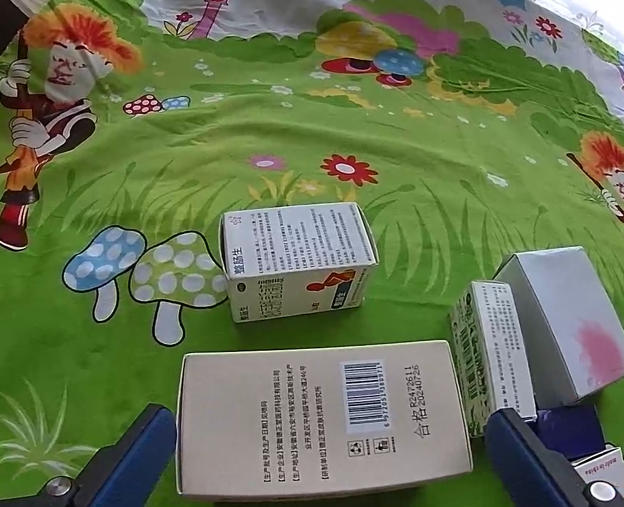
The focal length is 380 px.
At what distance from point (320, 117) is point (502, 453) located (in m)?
0.285

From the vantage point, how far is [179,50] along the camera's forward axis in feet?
1.107

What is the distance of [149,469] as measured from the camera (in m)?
0.083

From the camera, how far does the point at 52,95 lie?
0.251m

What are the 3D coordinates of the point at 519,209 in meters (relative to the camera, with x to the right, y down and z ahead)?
(0.163, -0.039, 0.264)

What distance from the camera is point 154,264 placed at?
0.650 ft

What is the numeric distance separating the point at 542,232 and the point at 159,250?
0.881ft

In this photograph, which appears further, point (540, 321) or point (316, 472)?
point (540, 321)

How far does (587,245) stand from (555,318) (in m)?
0.144

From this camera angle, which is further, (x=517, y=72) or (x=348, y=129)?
(x=517, y=72)

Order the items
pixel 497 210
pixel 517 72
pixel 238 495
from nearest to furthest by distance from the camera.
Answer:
pixel 238 495 < pixel 497 210 < pixel 517 72

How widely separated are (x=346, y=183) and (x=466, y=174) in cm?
10.3

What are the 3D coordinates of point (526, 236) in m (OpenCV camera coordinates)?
(0.158, -0.016, 0.245)

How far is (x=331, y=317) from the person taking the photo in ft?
0.635

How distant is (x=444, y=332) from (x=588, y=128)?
0.374m

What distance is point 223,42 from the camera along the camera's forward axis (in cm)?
35.6

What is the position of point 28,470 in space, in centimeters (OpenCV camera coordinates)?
(-13.9, 9.7, 11.9)

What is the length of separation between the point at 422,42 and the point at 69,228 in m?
0.411

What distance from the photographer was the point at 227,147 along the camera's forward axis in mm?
271

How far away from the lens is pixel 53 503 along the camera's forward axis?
5.3cm

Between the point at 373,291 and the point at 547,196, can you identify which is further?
the point at 547,196

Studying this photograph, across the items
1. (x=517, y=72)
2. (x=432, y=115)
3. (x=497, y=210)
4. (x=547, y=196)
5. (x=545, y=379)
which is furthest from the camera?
(x=517, y=72)

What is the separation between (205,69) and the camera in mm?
339
